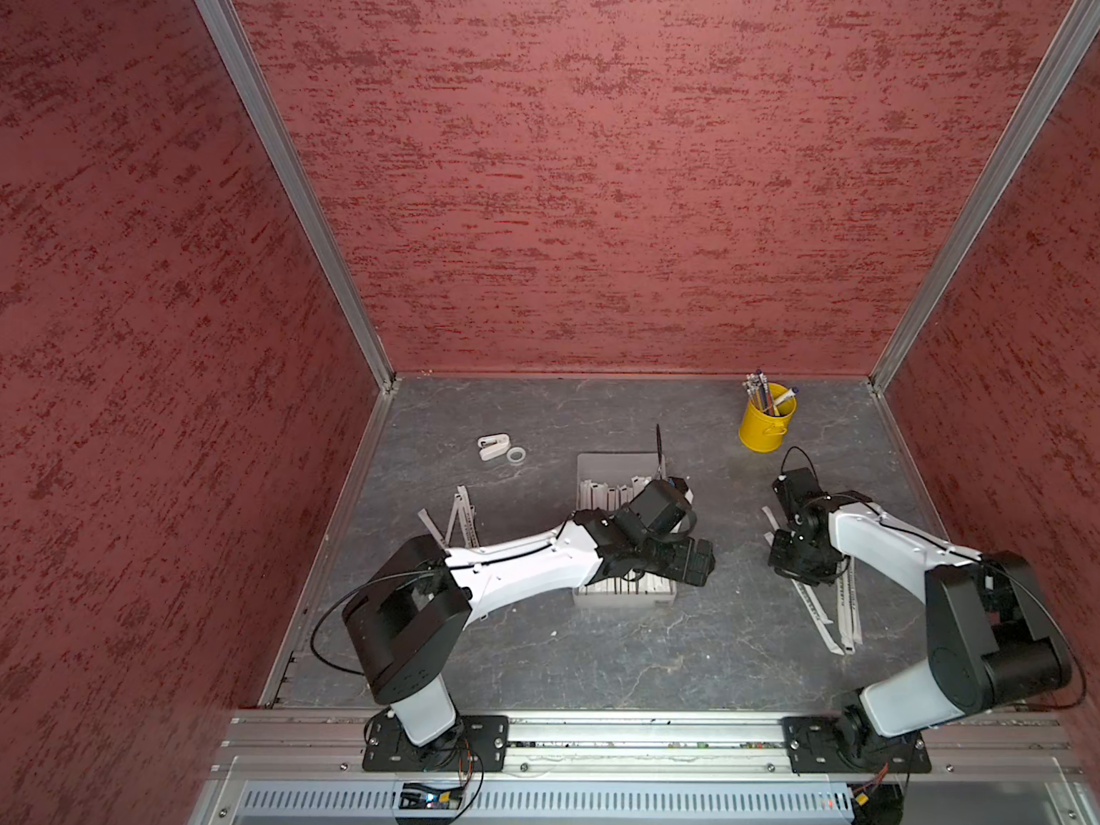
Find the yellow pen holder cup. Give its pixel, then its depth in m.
(761, 432), 1.051 m
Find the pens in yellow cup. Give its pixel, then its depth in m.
(755, 382), 0.978 m
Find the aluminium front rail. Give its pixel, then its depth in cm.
(1018, 743), 77.5 cm
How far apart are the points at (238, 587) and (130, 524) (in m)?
0.218
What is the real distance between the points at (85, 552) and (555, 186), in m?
0.808
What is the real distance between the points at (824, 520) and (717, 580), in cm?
31.3
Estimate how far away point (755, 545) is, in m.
0.963
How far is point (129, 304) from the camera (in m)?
0.600
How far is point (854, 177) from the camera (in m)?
0.900
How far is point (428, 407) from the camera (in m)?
1.175
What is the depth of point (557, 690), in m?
0.803
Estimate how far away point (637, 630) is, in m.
0.866
